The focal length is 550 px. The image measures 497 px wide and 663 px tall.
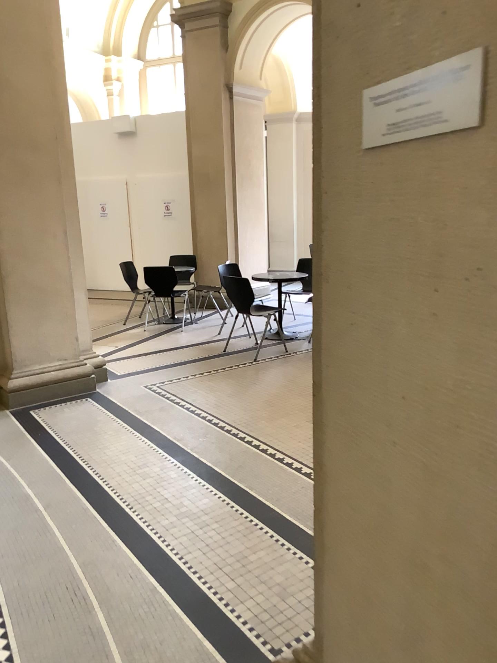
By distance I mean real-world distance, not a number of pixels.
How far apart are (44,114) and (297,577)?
3.71 meters

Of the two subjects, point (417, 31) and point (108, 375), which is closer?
point (417, 31)

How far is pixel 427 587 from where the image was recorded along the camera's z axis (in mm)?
820

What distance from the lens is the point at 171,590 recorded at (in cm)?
215

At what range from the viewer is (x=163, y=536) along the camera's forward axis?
251 cm

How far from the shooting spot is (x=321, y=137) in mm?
1082

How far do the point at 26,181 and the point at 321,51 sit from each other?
369 cm

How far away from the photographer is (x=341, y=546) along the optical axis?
42.1 inches

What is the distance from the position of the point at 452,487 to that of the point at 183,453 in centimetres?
280

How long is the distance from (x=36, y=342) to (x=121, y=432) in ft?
4.03

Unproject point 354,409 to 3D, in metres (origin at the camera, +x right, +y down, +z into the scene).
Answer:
(0.19, 0.14, 0.97)

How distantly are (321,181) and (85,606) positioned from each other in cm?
184

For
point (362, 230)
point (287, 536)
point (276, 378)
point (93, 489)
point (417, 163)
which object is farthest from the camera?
point (276, 378)

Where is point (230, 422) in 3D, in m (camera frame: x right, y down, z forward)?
(-0.14, 0.65, 3.87)

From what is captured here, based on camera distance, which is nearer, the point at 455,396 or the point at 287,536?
the point at 455,396

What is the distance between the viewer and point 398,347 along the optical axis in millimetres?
822

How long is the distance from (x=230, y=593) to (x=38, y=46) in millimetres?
3968

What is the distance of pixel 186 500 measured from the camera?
2.83 meters

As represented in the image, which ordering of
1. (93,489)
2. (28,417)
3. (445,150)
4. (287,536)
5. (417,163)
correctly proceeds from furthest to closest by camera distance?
1. (28,417)
2. (93,489)
3. (287,536)
4. (417,163)
5. (445,150)

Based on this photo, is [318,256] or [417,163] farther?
[318,256]

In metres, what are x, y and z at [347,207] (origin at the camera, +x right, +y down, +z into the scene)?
(0.16, -0.21, 0.92)

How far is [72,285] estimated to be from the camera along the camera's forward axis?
4.53 m

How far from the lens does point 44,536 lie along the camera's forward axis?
8.36ft
